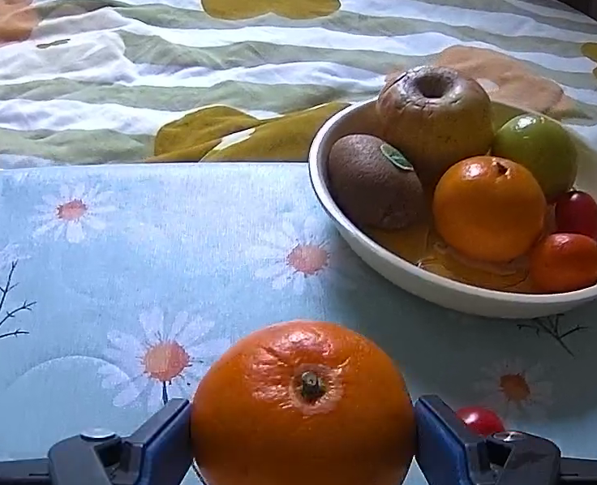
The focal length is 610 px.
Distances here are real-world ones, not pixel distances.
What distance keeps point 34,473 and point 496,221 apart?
24.8 cm

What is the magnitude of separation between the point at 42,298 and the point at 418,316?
190 mm

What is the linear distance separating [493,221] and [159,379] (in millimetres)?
176

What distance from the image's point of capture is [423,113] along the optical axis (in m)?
0.326

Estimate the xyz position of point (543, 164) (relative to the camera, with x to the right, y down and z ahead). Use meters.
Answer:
(0.139, -0.046, 0.323)

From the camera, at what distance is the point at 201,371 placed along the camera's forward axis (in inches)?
10.31

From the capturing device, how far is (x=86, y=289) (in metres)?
0.296

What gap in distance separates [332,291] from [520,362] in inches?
3.91

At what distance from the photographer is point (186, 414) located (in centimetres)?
13.1

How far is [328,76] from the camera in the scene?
87.3 cm

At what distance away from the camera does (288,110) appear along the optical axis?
80.4cm

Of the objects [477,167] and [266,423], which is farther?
[477,167]

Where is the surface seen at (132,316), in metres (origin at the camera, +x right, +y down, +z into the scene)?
(-0.080, 0.035, 0.284)

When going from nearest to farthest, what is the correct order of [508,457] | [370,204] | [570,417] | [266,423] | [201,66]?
1. [508,457]
2. [266,423]
3. [570,417]
4. [370,204]
5. [201,66]

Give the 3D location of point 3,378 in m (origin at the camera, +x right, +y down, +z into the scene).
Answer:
(-0.136, 0.061, 0.251)

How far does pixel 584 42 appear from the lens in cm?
107.3

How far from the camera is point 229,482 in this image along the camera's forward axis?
0.123 m

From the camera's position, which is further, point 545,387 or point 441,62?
point 441,62

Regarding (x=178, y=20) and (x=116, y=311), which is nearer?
(x=116, y=311)

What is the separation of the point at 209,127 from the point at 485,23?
25.12 inches

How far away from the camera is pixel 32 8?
1.039m

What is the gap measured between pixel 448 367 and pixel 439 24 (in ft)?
3.023

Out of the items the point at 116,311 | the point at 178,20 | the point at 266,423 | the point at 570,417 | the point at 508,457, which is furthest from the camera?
the point at 178,20
